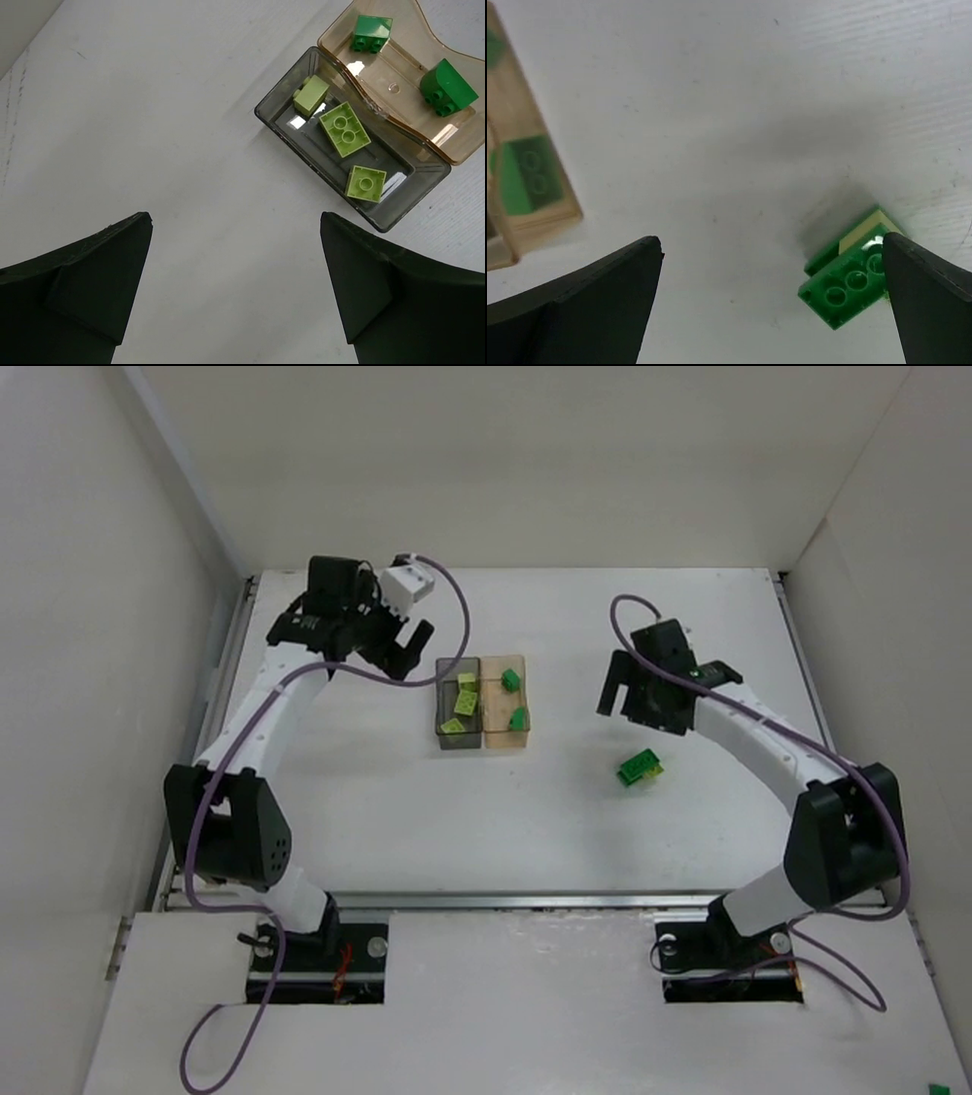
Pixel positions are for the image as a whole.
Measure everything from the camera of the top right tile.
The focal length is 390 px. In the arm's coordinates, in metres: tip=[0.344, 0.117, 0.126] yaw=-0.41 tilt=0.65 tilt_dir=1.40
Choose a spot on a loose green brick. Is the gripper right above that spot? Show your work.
Loose green brick: pixel (846, 289)
Spot straight below the gripper: (804, 186)
Error right in the image ~ 0.029 m
Error up in the image ~ -0.051 m
Image right, in the arm's axes = (cos(yaw), sin(yaw)) = (cos(-0.41), sin(-0.41)) = (0.917, -0.399)
Image up, in the arm's axes = (-sin(yaw), cos(yaw)) = (0.399, 0.917)
Move = error right * image right + error up * image up = 0.029 * (0.917, -0.399) + (-0.051) * (0.399, 0.917) = (0.006, -0.058) m
New position = tip + move = (0.344, 0.117) + (0.006, -0.058) = (0.350, 0.059) m
Distance to move = sqrt(0.006**2 + (-0.058)**2) = 0.058 m
Lined up (within 0.02 m)? 0.058 >= 0.02, so no
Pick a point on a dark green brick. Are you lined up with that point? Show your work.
Dark green brick: pixel (530, 175)
Spot straight below the gripper: (804, 186)
Error right in the image ~ -0.172 m
Error up in the image ~ 0.009 m
Image right, in the arm's axes = (cos(yaw), sin(yaw)) = (cos(-0.41), sin(-0.41)) = (0.917, -0.399)
Image up, in the arm's axes = (-sin(yaw), cos(yaw)) = (0.399, 0.917)
Move = error right * image right + error up * image up = -0.172 * (0.917, -0.399) + 0.009 * (0.399, 0.917) = (-0.154, 0.077) m
New position = tip + move = (0.344, 0.117) + (-0.154, 0.077) = (0.190, 0.194) m
Distance to move = sqrt((-0.154)**2 + 0.077**2) = 0.172 m
Lined up (within 0.02 m)? 0.172 >= 0.02, so no
